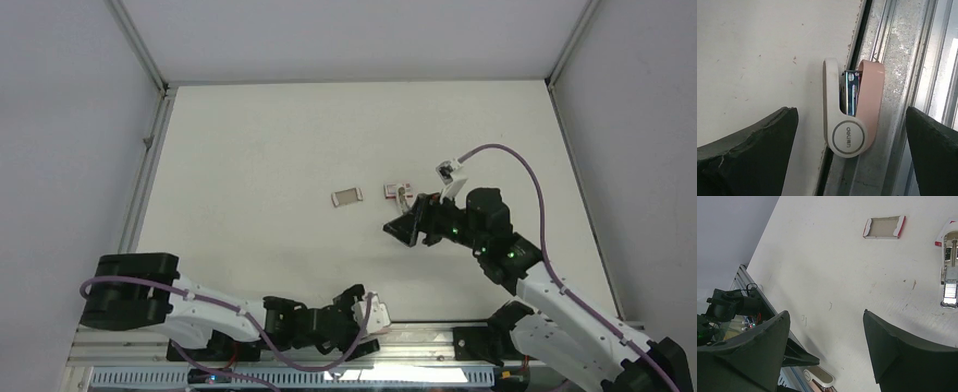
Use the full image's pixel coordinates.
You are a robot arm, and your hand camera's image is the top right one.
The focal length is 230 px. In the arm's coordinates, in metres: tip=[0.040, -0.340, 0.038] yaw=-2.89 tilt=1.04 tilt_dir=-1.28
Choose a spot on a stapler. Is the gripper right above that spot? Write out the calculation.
Stapler: pixel (868, 100)
Going straight down, the gripper lands at: (849, 112)
Offset right in the image ≈ 0.011 m
Offset up in the image ≈ 0.008 m
Image right, in the arm's axes = (cos(yaw), sin(yaw)) = (cos(-2.89), sin(-2.89)) = (-0.969, -0.249)
Image up, in the arm's axes = (-sin(yaw), cos(yaw)) = (0.249, -0.969)
Move = offset right × image right + offset up × image up = 0.011 × (-0.969, -0.249) + 0.008 × (0.249, -0.969) = (-0.009, -0.010) m
New position = tip + move = (0.040, -0.340) + (-0.009, -0.010) = (0.031, -0.350) m
Length of the move = √((-0.009)² + (-0.010)²) = 0.013 m
Lined up (within 0.02 m)? 0.013 < 0.02, so yes
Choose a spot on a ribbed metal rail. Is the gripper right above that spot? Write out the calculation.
Ribbed metal rail: pixel (925, 30)
Going straight down, the gripper lands at: (849, 112)
Offset right in the image ≈ 0.055 m
Offset up in the image ≈ 0.063 m
Image right, in the arm's axes = (cos(yaw), sin(yaw)) = (cos(-2.89), sin(-2.89)) = (-0.969, -0.249)
Image up, in the arm's axes = (-sin(yaw), cos(yaw)) = (0.249, -0.969)
Move = offset right × image right + offset up × image up = 0.055 × (-0.969, -0.249) + 0.063 × (0.249, -0.969) = (-0.038, -0.075) m
New position = tip + move = (0.040, -0.340) + (-0.038, -0.075) = (0.002, -0.415) m
Length of the move = √((-0.038)² + (-0.075)²) = 0.084 m
Lined up (within 0.02 m)? 0.084 ≥ 0.02, so no
